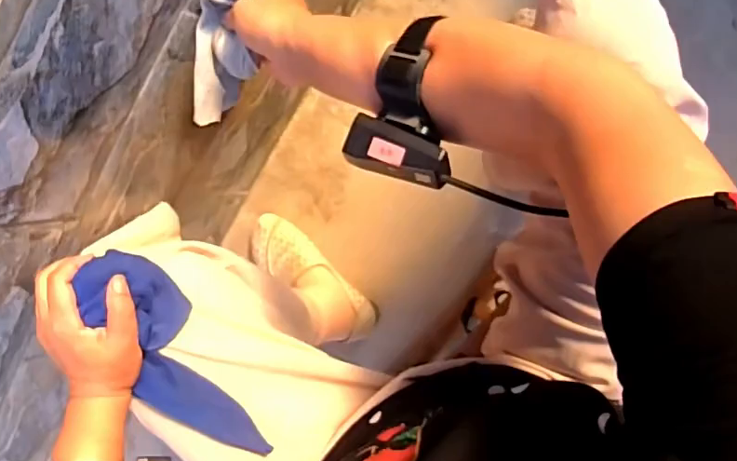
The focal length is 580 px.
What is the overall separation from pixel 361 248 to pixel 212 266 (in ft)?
1.147

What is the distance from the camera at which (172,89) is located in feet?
1.729

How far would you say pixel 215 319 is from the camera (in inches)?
19.77

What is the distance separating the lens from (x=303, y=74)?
43.0 centimetres

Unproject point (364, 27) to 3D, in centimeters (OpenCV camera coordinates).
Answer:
(0.0, -14.0, 38.4)

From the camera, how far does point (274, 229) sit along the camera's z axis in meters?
0.863

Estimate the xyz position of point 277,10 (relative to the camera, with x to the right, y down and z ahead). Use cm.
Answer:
(-6.9, -17.6, 43.3)

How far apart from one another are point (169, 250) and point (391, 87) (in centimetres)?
29.2

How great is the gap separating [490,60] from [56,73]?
310 mm

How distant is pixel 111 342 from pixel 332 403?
0.212 meters

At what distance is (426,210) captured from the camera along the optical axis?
84.7 centimetres

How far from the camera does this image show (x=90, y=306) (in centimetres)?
41.3

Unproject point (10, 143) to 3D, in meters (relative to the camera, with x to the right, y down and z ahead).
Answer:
(-0.268, -0.061, 0.367)

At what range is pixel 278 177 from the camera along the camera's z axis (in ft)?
2.875

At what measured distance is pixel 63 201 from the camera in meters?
0.473

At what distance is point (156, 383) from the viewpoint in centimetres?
46.0

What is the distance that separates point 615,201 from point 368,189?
0.622m

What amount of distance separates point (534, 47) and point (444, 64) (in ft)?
0.189
